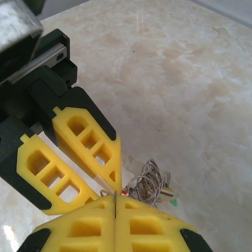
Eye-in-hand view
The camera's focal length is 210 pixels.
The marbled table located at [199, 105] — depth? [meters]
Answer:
That's 0.373 meters.
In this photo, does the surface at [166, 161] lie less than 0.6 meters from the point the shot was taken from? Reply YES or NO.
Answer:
YES
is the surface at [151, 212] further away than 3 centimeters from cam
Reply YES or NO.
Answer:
YES
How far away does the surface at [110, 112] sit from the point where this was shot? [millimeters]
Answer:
Around 373 millimeters.
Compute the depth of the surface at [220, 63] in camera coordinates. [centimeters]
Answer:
Depth: 43.4 centimeters.
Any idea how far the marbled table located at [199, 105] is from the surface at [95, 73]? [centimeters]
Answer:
Estimated: 21.7 centimeters.
